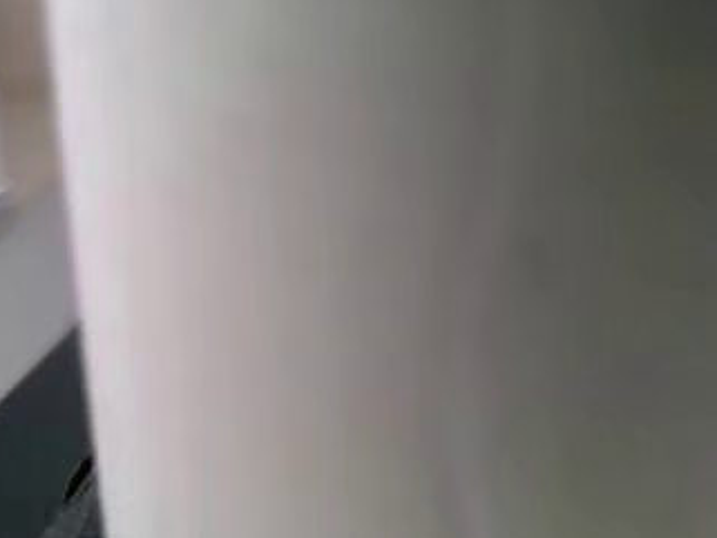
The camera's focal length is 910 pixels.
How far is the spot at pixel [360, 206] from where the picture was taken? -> about 4.6 centimetres
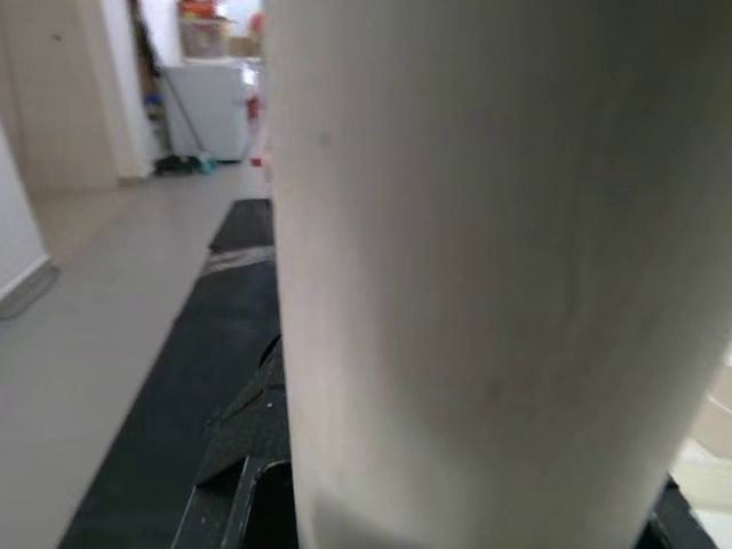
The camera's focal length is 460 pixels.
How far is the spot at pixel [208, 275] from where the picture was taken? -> about 47.5 centimetres
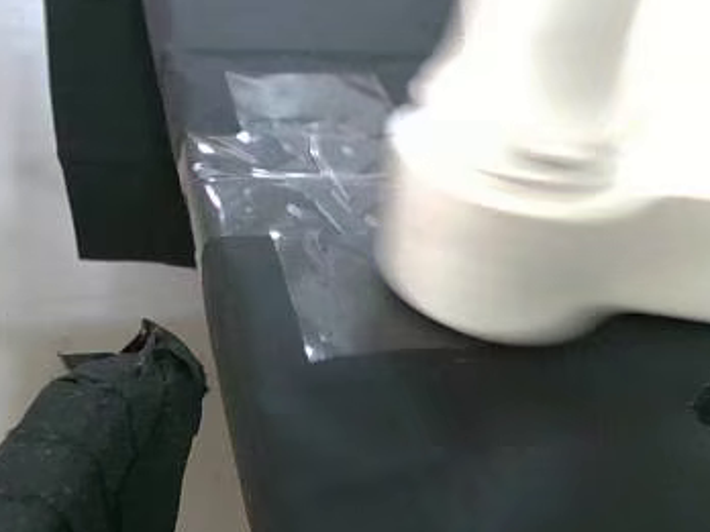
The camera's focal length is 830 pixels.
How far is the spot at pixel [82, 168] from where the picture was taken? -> about 91.9 centimetres
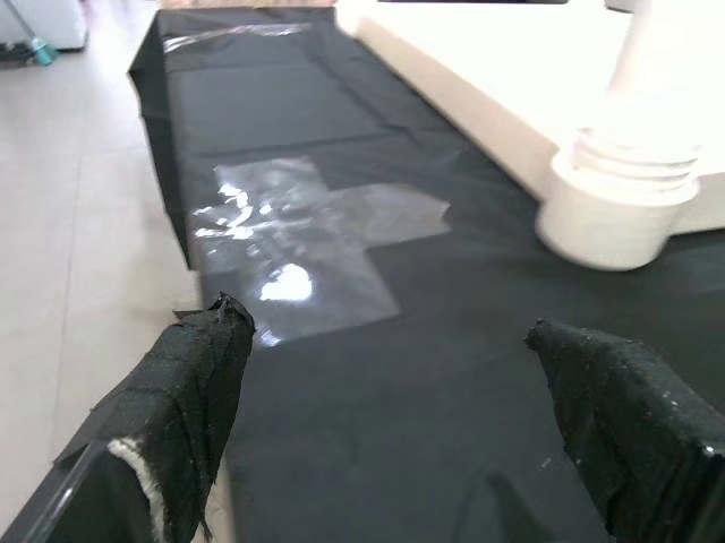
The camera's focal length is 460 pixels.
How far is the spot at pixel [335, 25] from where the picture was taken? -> about 72.6 centimetres
